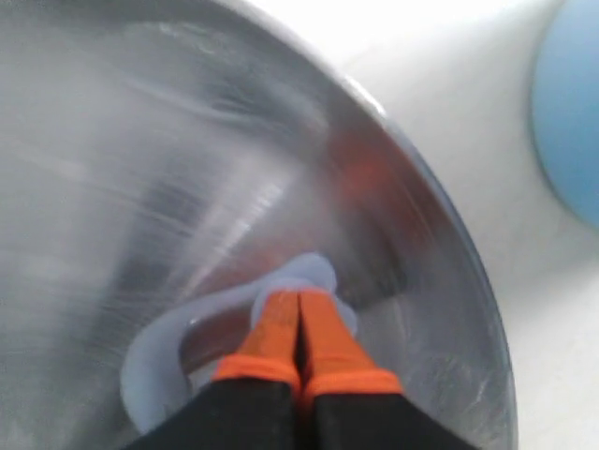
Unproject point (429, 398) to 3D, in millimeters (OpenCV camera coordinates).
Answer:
(38, 57, 136)

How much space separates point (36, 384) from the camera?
0.368 ft

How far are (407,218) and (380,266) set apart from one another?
0.016m

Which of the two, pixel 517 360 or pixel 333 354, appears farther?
pixel 517 360

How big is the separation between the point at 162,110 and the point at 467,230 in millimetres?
93

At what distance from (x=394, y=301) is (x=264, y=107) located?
0.065 m

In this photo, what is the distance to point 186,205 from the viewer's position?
0.384 ft

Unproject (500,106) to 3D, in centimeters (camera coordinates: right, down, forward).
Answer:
(6.1, -2.9, 13.9)

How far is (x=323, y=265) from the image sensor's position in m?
0.127

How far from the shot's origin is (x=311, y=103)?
0.121 m

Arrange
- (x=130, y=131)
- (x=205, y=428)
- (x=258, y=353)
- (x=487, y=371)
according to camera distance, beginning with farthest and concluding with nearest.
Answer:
(x=487, y=371) → (x=130, y=131) → (x=258, y=353) → (x=205, y=428)

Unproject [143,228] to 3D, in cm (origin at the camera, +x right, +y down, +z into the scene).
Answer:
(-3.8, 0.6, 11.5)

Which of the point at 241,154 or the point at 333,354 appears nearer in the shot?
the point at 333,354

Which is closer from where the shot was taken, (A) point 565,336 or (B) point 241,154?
(B) point 241,154

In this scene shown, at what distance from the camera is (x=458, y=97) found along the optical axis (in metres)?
0.135

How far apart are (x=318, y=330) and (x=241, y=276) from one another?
0.034m

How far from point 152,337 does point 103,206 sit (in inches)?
1.37

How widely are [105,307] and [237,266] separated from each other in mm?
33

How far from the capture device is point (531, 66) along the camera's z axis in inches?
5.52

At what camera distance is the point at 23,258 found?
0.358ft

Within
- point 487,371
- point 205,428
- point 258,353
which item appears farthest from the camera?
point 487,371

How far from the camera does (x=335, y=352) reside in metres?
0.086

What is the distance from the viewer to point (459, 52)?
134mm
